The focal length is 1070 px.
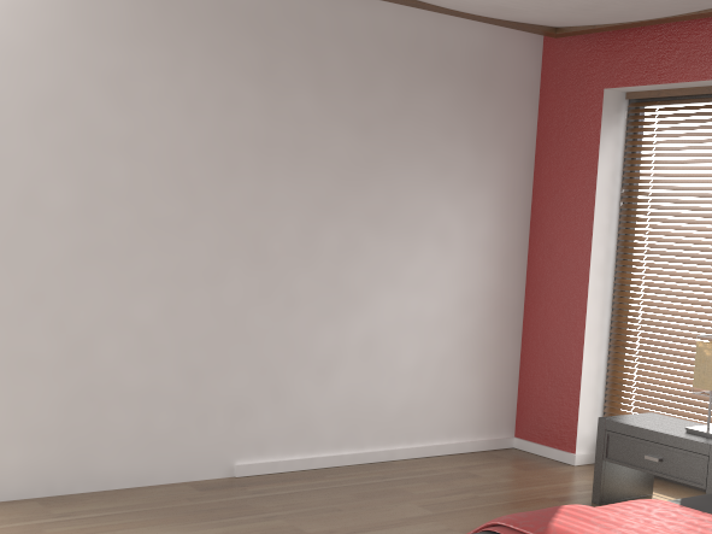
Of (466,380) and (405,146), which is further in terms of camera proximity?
(466,380)

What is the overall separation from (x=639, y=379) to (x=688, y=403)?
352 mm

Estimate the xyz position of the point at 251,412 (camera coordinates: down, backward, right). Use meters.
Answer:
(0.73, -5.30, -0.52)

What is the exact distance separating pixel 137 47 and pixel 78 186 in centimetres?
68

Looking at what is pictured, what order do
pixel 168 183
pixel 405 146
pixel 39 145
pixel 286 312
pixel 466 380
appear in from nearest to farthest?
pixel 39 145 < pixel 168 183 < pixel 286 312 < pixel 405 146 < pixel 466 380

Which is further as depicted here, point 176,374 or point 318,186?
point 318,186

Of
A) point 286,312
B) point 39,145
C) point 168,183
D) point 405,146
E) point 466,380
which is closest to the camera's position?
point 39,145

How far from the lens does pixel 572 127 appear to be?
605 centimetres

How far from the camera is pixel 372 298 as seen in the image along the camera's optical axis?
18.7 ft

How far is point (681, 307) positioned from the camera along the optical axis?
561cm

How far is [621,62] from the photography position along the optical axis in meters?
5.78

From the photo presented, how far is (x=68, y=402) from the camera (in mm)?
4765

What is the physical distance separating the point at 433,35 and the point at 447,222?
1.01m

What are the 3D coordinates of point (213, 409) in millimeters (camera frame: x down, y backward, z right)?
(691, -5186, -689)

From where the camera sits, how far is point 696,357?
15.8 feet

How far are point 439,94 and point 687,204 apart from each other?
1.46m

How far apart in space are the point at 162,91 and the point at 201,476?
6.02ft

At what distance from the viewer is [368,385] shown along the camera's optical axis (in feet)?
18.7

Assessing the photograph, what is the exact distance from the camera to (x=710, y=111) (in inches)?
217

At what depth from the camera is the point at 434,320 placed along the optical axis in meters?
5.94

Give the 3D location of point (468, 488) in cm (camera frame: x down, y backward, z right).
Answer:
(111, -528, 56)

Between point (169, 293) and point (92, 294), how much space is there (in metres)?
0.37

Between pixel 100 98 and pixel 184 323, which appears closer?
pixel 100 98
